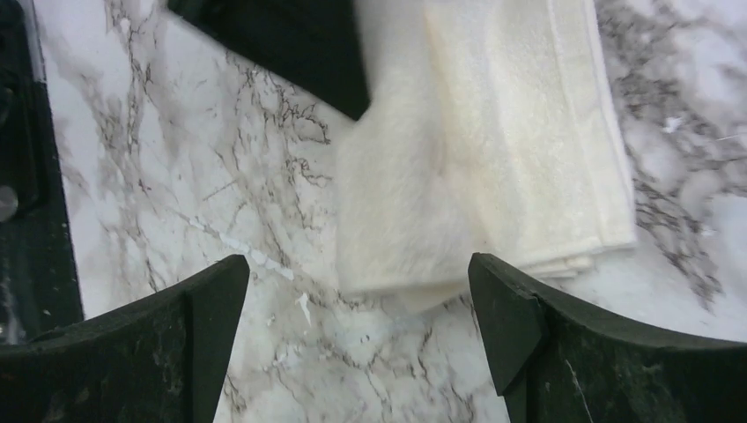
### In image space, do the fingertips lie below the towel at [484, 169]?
yes

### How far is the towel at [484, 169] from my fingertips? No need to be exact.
approximately 9 cm

